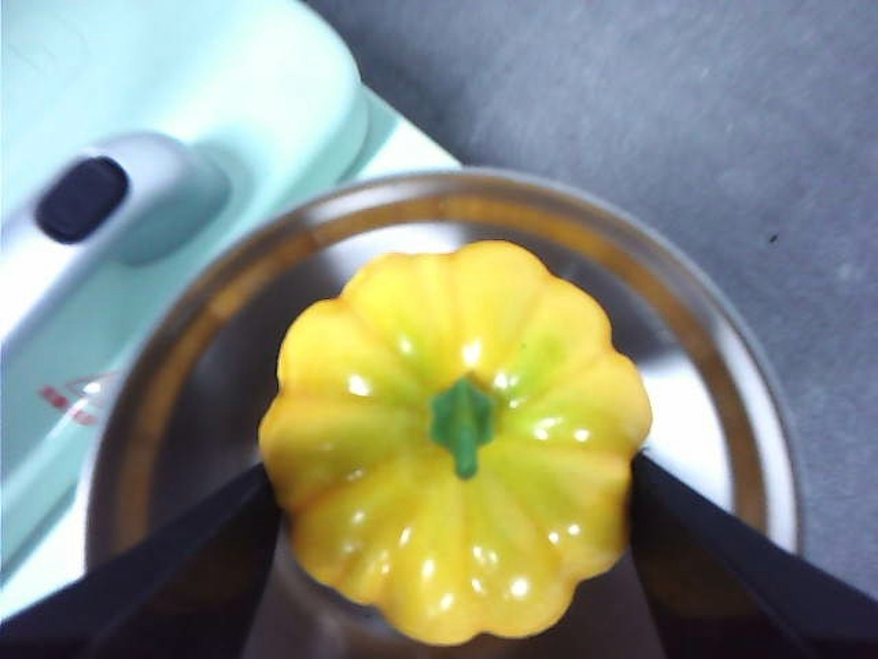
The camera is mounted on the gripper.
**Question:** Quick one: fingertip distance to the pumpkin at x=458, y=440 in mm? Number only.
**Answer:** 28

